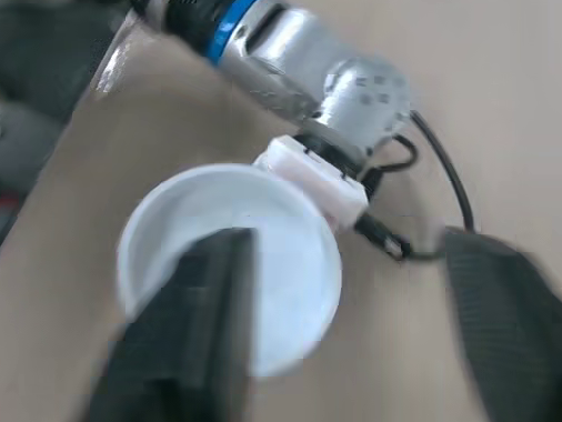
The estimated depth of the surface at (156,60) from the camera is three hundred twenty-eight millimetres.
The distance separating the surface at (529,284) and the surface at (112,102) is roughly two hundred ninety-nine millimetres.
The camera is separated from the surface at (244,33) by two hundred twenty-seven millimetres.
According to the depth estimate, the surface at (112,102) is three hundred eight millimetres from the camera.
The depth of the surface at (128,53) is three hundred twenty-five millimetres.
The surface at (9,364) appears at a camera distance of two hundred thirty-five millimetres.
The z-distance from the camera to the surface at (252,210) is one hundred forty-two millimetres.
